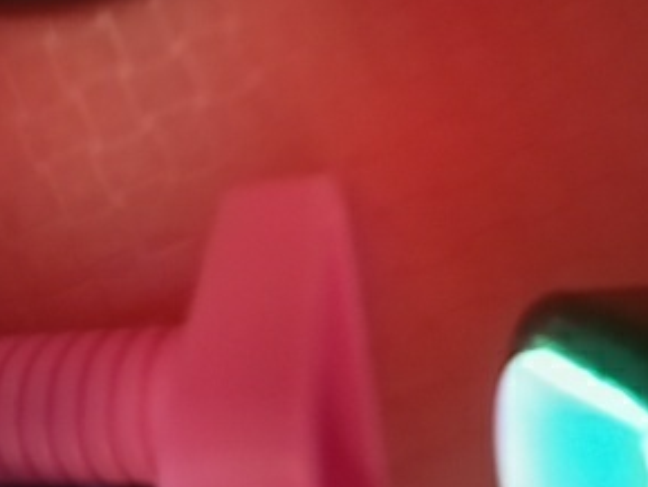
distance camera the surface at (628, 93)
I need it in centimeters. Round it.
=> 13
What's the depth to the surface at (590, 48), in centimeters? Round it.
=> 13
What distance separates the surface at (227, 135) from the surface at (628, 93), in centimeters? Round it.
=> 7
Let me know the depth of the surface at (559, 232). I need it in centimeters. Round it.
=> 13
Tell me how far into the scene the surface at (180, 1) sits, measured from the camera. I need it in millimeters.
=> 119
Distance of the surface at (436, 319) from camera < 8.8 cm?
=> no
